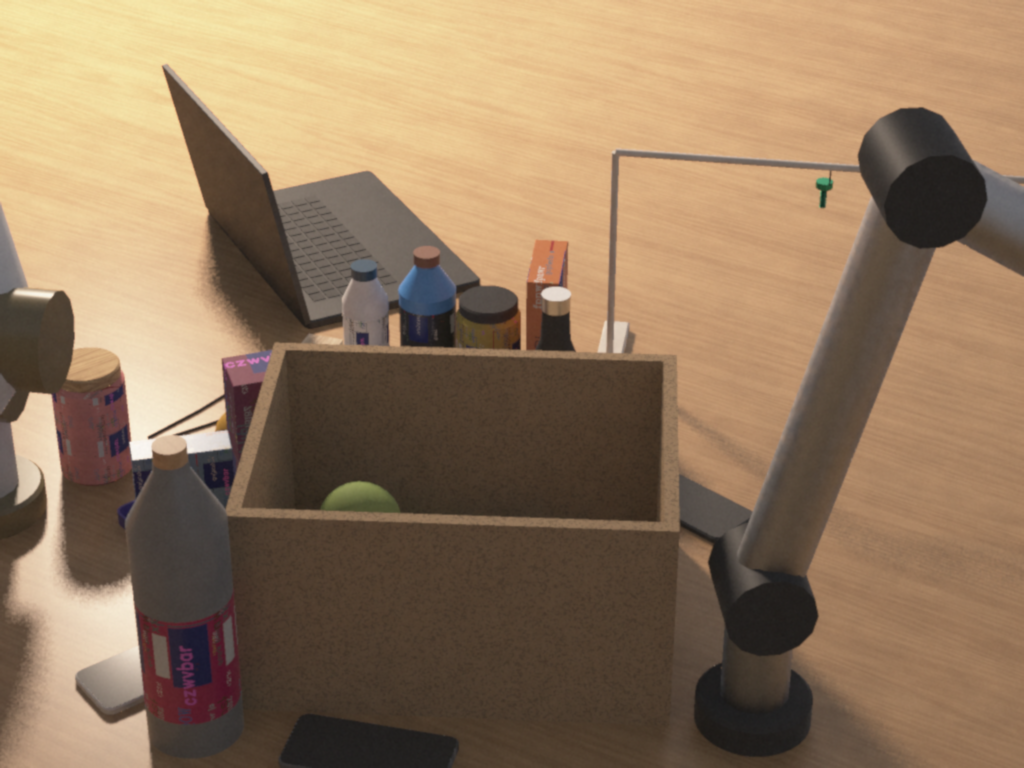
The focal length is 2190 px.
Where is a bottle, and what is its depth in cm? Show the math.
Position in the image: (427, 303)
Edge pixels: (399, 297), (455, 297)
Apparent size = 455 − 399 = 56 px
Real size ≈ 6.3 cm
Depth = focal length × real size ÷ apparent size = 2190 × 6.3 ÷ 56 = 246.4 cm
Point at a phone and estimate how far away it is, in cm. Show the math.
Position in the image: (363, 746)
Edge pixels: (287, 740), (457, 740)
Apparent size = 457 − 287 = 170 px
Real size ≈ 15.5 cm
Depth = focal length × real size ÷ apparent size = 2190 × 15.5 ÷ 170 = 199.7 cm
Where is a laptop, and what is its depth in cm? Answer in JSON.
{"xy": [310, 219], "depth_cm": 285.6}
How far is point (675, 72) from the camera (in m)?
3.295
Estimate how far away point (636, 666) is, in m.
1.989
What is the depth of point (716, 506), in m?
2.310
